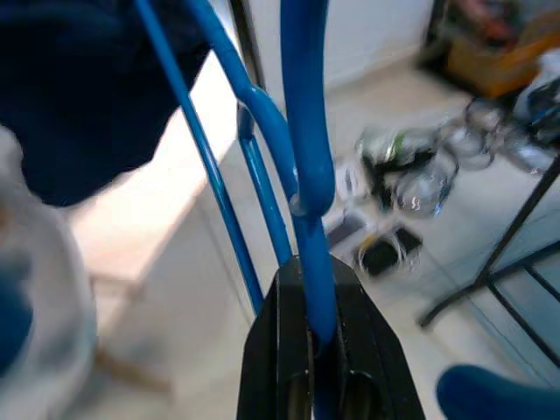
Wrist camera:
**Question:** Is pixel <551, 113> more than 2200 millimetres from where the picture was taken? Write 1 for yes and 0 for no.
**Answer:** 0

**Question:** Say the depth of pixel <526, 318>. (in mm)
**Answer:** Estimated at 723 millimetres.

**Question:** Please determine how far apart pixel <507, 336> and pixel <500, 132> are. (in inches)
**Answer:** approx 22.5 inches

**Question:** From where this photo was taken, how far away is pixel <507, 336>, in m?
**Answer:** I'd estimate 0.725 metres.

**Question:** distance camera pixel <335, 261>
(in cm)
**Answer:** The depth is 8.7 centimetres.

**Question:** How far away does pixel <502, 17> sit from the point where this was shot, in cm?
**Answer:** Pixel <502, 17> sits about 101.2 centimetres away.

